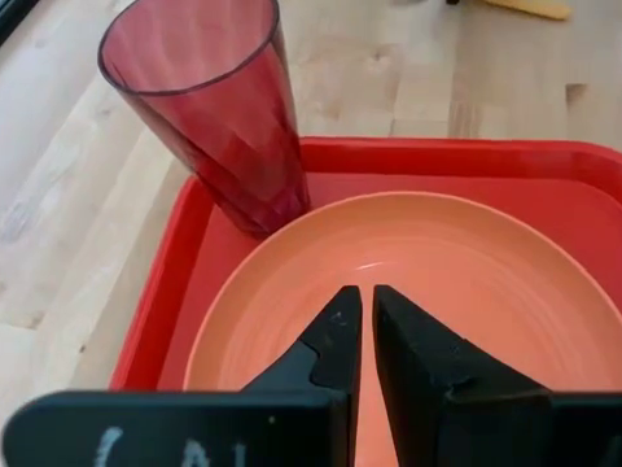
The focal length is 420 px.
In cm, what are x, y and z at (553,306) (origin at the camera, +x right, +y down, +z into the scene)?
(14.6, 4.4, 24.4)

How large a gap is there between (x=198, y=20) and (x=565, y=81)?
304mm

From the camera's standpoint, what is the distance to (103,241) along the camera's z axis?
356mm

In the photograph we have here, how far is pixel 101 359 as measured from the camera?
0.305 meters

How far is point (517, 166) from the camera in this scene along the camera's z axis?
302 mm

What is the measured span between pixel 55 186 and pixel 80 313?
141mm

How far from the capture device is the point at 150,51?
0.232 meters

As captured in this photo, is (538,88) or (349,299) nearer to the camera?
(349,299)

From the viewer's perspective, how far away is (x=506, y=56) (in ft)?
1.235

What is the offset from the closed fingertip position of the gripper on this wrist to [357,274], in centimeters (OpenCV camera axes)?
(1.7, 0.8, 18.0)

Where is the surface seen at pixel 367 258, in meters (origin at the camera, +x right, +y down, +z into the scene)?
(0.040, 0.018, 0.292)

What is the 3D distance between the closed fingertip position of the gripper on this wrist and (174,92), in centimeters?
13.2

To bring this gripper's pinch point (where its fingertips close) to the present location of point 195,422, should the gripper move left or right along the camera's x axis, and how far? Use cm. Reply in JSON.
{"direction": "left", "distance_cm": 2.5}

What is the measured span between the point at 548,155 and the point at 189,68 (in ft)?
0.811

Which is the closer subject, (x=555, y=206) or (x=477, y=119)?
(x=555, y=206)

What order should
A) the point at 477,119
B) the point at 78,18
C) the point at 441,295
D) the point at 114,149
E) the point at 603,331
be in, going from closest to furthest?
the point at 603,331 → the point at 441,295 → the point at 477,119 → the point at 114,149 → the point at 78,18

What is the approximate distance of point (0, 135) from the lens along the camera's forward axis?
1.468 feet

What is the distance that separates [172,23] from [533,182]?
26.4cm

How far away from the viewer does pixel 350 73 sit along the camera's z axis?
40.0cm

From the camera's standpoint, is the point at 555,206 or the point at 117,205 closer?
the point at 555,206

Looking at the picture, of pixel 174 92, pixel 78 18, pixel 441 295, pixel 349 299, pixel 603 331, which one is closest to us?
pixel 349 299

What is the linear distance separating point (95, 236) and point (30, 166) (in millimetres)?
126

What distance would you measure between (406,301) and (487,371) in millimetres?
34

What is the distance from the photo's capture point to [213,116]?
199mm

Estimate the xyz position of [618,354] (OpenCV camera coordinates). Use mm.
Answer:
(164, 65, 214)

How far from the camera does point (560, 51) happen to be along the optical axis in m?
0.368

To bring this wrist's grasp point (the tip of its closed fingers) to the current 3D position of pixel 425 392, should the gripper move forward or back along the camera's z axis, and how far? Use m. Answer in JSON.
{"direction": "back", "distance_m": 0.043}
